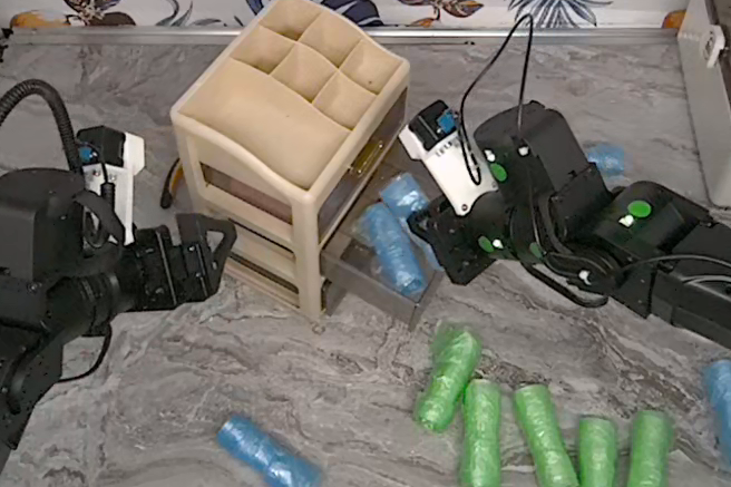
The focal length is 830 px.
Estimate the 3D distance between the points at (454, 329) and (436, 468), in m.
0.149
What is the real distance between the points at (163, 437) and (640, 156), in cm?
68.7
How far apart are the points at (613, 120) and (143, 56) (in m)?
0.677
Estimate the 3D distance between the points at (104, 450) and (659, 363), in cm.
60.7
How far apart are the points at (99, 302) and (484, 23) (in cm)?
84.1
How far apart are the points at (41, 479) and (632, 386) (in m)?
0.630
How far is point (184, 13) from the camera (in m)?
1.279
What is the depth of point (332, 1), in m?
1.253
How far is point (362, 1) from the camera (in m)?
1.257
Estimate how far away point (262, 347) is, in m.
0.937
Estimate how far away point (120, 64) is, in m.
1.209
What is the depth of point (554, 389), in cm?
90.5
